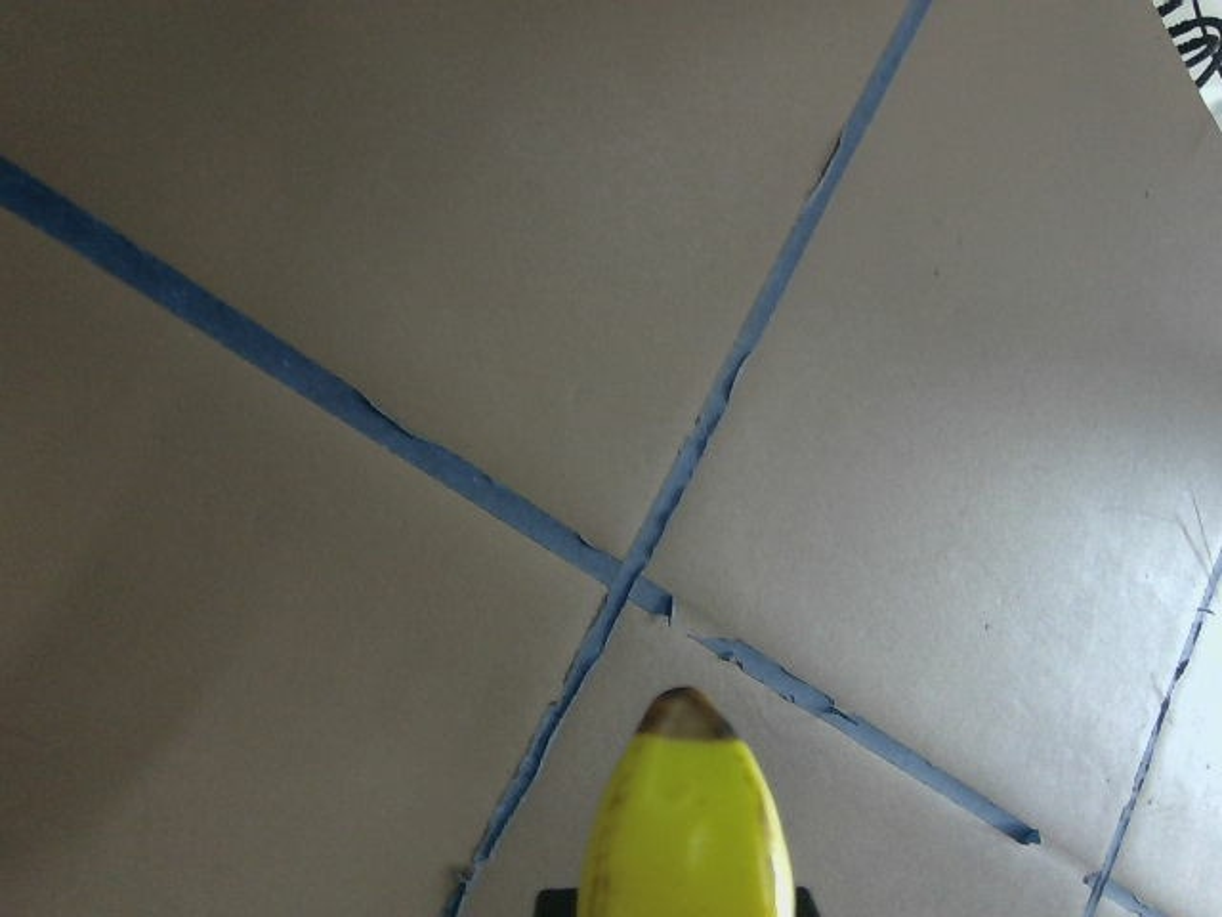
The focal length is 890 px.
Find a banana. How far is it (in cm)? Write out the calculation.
Pixel: (690, 839)
Opposite edges: (602, 802), (774, 802)
Apparent span = 774 - 602 = 172 px
True span ≈ 2.8 cm
Depth = focal length * true span / apparent span = 890 * 2.8 / 172 = 14.5 cm
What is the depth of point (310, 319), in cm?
24.9
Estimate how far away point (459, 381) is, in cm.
27.5
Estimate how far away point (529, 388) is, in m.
0.288
